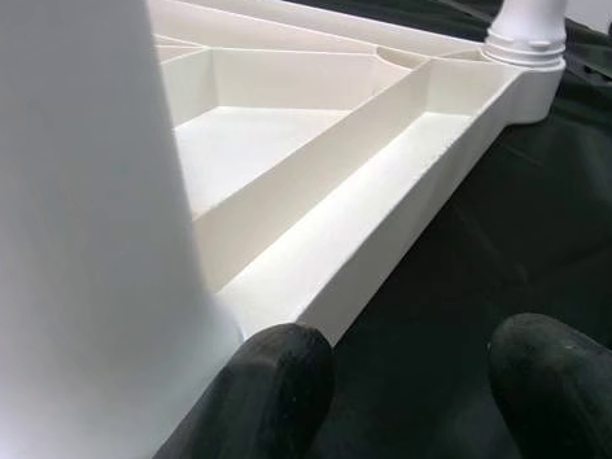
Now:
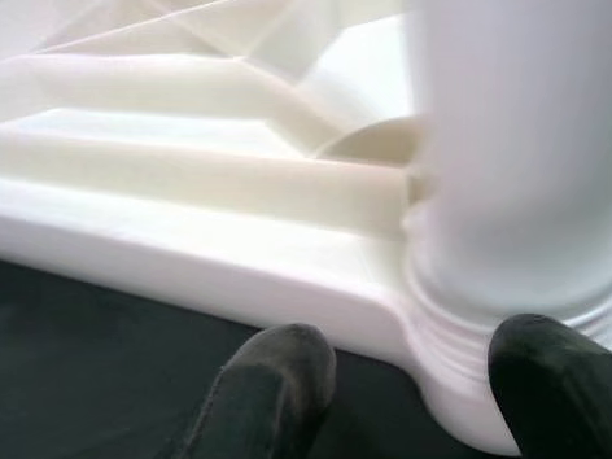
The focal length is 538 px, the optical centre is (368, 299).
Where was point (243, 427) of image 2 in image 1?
on the gripper
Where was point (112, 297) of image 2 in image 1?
out of view
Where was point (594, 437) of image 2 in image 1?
on the gripper
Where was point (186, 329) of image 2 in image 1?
out of view
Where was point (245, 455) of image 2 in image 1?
on the gripper
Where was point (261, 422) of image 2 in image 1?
on the gripper
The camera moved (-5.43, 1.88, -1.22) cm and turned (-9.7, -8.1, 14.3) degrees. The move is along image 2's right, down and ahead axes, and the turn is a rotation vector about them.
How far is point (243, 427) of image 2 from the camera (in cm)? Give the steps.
In image 1: it moves with the camera, so can't triangulate
Estimated depth ≈ 6.3 cm
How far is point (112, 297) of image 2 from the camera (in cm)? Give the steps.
In image 1: out of view, so can't triangulate
Estimated depth ≈ 19.3 cm
